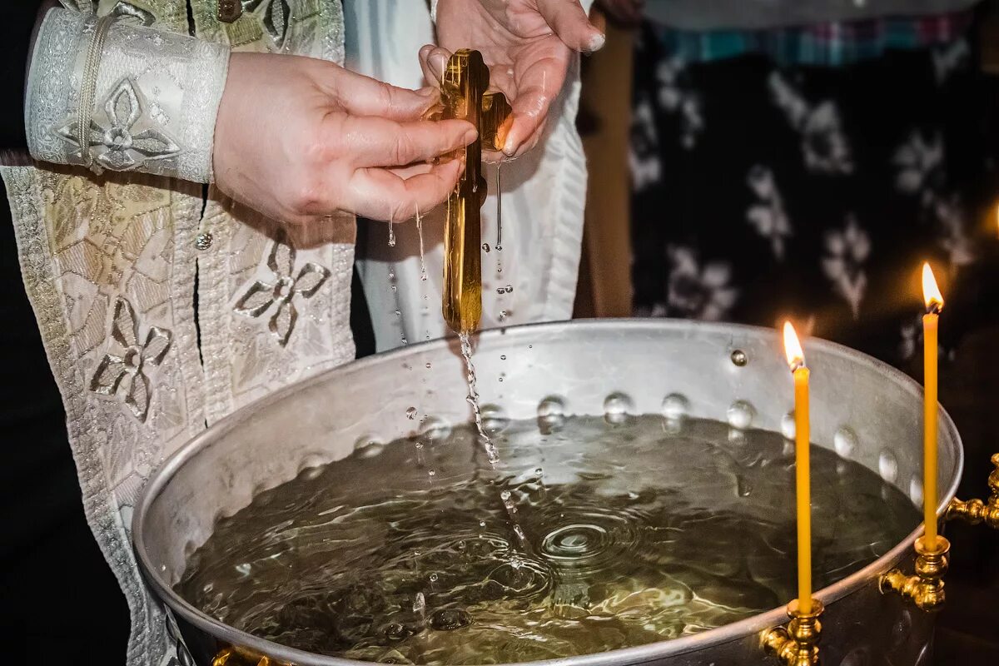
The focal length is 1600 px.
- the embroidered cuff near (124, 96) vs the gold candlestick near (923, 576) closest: gold candlestick
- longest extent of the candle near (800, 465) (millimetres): 156
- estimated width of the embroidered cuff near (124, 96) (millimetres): 101
